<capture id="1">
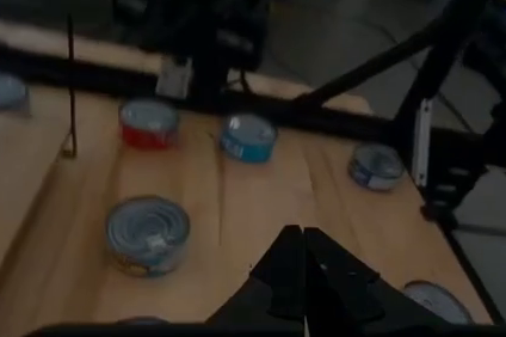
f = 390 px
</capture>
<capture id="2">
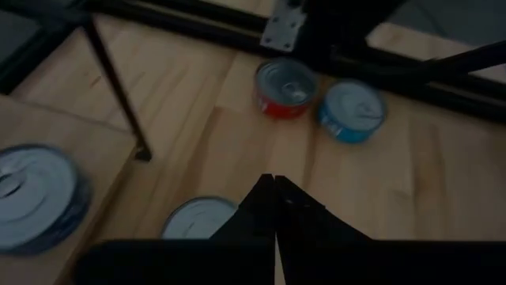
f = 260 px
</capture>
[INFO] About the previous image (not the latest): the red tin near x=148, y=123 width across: 77 millimetres
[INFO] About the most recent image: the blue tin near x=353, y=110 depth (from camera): 331 millimetres
